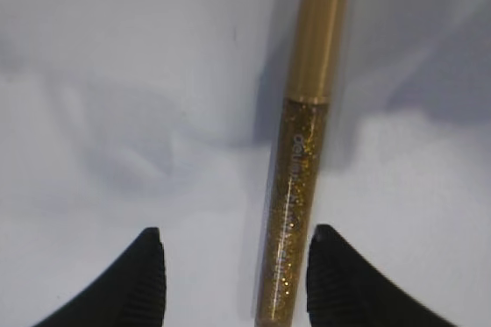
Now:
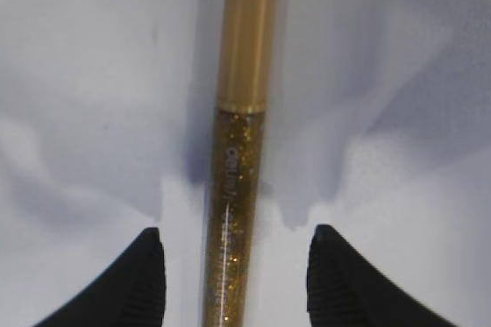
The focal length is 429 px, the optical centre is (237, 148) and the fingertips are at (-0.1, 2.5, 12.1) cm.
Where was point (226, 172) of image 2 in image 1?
[292, 156]
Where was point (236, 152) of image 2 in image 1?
[302, 138]
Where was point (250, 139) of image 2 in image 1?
[314, 127]
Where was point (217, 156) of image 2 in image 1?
[284, 141]
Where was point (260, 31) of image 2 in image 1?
[330, 30]
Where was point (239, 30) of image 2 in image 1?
[311, 29]
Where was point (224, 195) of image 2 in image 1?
[288, 177]
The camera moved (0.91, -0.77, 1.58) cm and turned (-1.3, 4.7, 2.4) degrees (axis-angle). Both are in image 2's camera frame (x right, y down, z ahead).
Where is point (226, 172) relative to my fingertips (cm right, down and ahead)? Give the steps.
Match in image 1: (292, 156)
Lens distortion: small
Without the rotation = (292, 156) rotated by (1.3, -4.7, -2.4) degrees = (257, 145)
Disparity in x = 257 - 226 = 31 px
Pixels from centre = 257 - 237 = 20 px
Depth = (focal length · move right - pixels from centre · move ahead) / disparity = (429 · 0.91 - 20 · 1.58) / 31 = (390.39 - 31.6) / 31 = 358.79 / 31 = 11.6 cm
Right of the camera = (x - centre x) · depth / focal length = (226 - 237) · 11.6 / 429 = -0.3 cm
Down from the camera = (y - centre y) · depth / focal length = (172 - 148) · 11.6 / 429 = 0.6 cm
From the fingertips = (right, down, depth) - fingertips = (-0.3, 0.6, 11.6) - (-0.1, 2.5, 12.1) = (-0.2, -1.9, -0.5) cm
Between the fingers? no
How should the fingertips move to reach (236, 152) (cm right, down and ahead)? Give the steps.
Match in image 1: (302, 138)
Lens distortion: small
Without the rotation = (302, 138) rotated by (1.3, -4.7, -2.4) degrees = (266, 126)
Disparity in x = 266 - 236 = 30 px
Pixels from centre = 266 - 237 = 29 px
Depth = (focal length · move right - pixels from centre · move ahead) / disparity = (429 · 0.91 - 29 · 1.58) / 30 = (390.39 - 45.82) / 30 = 344.57 / 30 = 11.5 cm
Right of the camera = (x - centre x) · depth / focal length = (236 - 237) · 11.5 / 429 = 0.0 cm
Down from the camera = (y - centre y) · depth / focal length = (152 - 148) · 11.5 / 429 = 0.1 cm
From the fingertips = (right, down, depth) - fingertips = (0.0, 0.1, 11.5) - (-0.1, 2.5, 12.1) = (0.1, -2.4, -0.6) cm
Between the fingers? no
